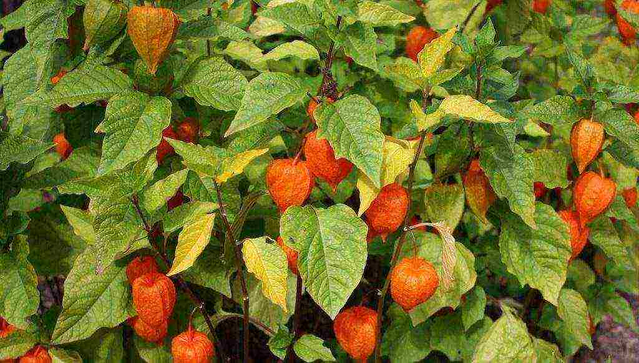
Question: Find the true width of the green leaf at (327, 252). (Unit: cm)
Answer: 5.7 centimeters

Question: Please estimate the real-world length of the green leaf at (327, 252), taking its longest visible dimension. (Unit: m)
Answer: 0.083 meters

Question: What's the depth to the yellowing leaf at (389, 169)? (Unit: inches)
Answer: 29.1 inches

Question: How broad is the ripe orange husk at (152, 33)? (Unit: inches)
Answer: 1.5 inches

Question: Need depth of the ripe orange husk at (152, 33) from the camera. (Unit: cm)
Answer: 74.1 centimeters

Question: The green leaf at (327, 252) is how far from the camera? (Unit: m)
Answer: 0.739 meters

